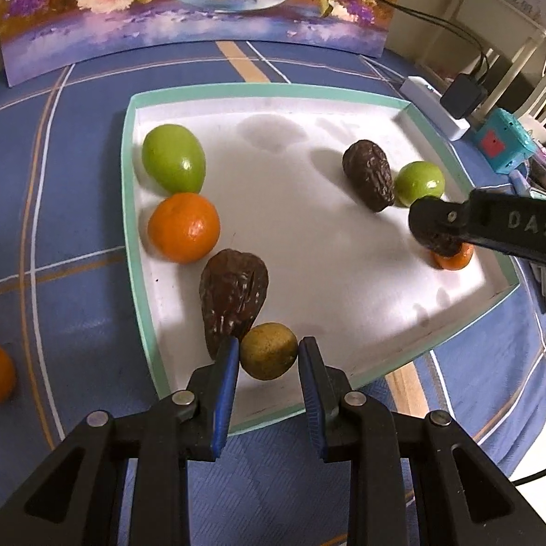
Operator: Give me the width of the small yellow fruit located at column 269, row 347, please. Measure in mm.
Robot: 25 mm
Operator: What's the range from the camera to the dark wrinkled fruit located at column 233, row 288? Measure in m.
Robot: 0.134 m
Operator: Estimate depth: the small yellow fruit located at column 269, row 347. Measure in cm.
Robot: 11.2 cm
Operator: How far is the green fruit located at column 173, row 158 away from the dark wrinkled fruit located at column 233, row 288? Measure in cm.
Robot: 8.5 cm
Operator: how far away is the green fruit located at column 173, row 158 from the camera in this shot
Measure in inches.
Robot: 6.0 in
